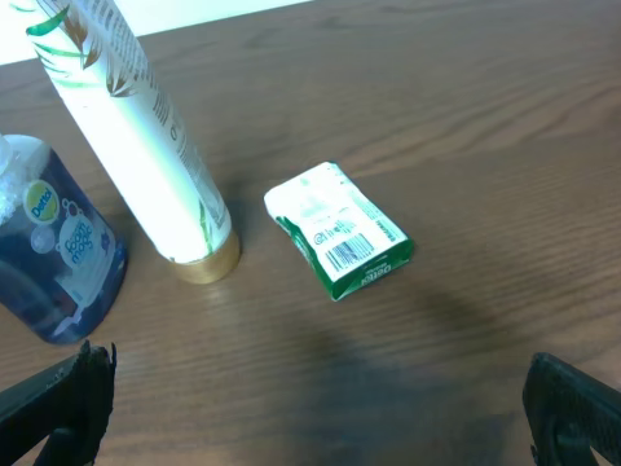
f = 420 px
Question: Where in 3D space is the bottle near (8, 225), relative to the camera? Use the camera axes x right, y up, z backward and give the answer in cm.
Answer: (-14.7, 0.3, -19.8)

